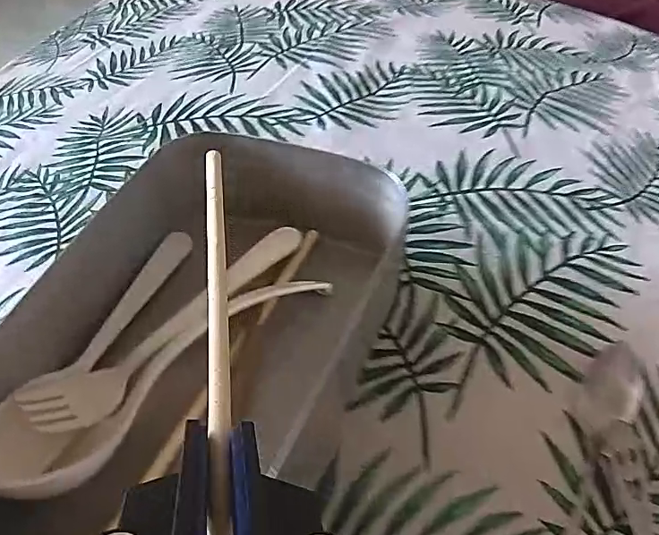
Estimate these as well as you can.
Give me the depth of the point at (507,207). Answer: 30.0 cm
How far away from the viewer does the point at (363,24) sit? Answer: 46.5 cm
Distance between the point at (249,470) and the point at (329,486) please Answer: 10.8 cm
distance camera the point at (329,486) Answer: 19.7 cm
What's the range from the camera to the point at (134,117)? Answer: 37.5 cm
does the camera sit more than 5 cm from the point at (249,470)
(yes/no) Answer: yes
